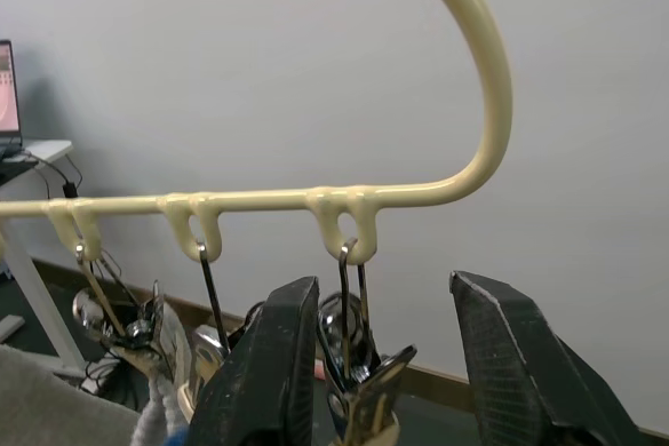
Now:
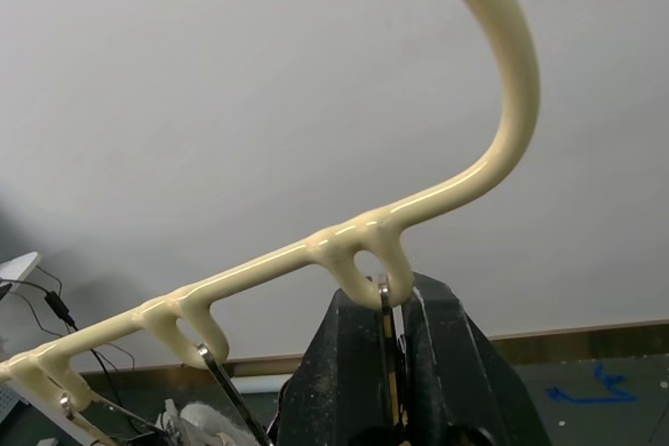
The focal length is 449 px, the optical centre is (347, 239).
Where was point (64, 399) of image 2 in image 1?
[79, 247]
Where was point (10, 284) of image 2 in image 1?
[37, 161]
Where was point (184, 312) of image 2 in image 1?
[198, 212]
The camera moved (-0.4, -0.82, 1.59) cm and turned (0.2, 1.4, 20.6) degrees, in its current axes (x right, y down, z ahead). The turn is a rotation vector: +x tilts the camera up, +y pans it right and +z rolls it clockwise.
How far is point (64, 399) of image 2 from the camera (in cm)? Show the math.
In image 1: (79, 247)
Lens distortion: small
Without the rotation = (79, 247) rotated by (-0.2, -1.4, -20.6) degrees = (85, 346)
Disparity in y = 346 - 399 = -53 px
Pixels from centre = 346 - 239 = 107 px
Depth = (focal length * move down - pixels from centre * move ahead) / disparity = (449 * (-0.82) - 107 * 1.59) / (-53) = (-368.18 - 170.13) / (-53) = -538.31 / (-53) = 10.2 cm
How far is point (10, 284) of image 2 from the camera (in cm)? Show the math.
In image 1: (37, 161)
Lens distortion: small
Without the rotation = (37, 161) rotated by (-0.2, -1.4, -20.6) degrees = (13, 279)
Disparity in y = 279 - 284 = -5 px, too small to triangulate
Estimated depth: about 89.1 cm
